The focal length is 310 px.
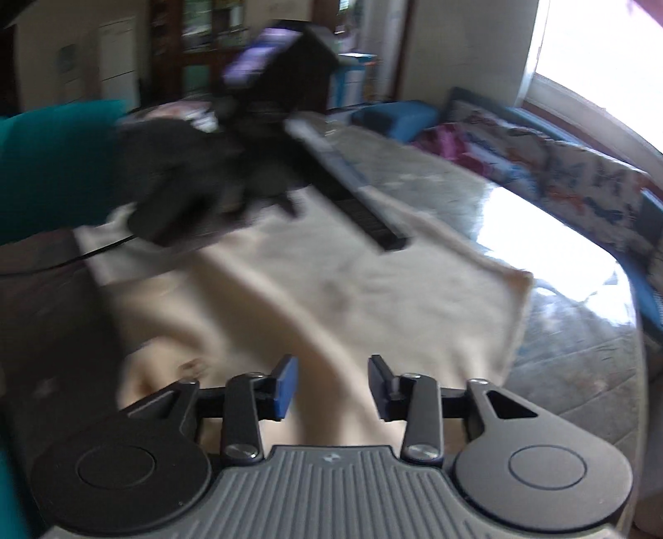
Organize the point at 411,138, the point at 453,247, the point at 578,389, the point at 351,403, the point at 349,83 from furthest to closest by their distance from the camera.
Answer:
the point at 349,83, the point at 411,138, the point at 453,247, the point at 578,389, the point at 351,403

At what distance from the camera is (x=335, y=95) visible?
2.759 m

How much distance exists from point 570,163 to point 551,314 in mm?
1531

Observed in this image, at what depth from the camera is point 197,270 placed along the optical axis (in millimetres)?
243

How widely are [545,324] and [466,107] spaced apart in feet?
5.448

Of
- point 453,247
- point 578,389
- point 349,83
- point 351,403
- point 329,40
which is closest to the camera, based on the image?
point 329,40

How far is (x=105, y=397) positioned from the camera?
6.39 inches

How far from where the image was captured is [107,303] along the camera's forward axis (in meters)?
0.217

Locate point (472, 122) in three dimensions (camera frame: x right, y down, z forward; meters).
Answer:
(0.770, -0.908, 1.395)

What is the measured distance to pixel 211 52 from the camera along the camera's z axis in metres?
1.673

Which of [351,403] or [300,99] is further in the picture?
[351,403]

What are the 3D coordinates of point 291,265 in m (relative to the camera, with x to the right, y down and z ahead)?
(-0.035, -0.019, 0.268)

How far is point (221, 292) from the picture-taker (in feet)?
0.745

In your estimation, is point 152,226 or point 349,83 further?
point 349,83

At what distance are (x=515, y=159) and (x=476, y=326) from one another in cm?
155.9

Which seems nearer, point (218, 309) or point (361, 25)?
point (218, 309)

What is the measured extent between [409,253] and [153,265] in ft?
0.804

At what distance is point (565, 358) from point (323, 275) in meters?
0.245

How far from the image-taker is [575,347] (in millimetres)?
237

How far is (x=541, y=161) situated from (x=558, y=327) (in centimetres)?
153.3

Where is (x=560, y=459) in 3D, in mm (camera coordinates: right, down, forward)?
(49, 37, 44)

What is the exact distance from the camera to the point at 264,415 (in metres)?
0.089

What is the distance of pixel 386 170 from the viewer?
0.440 m
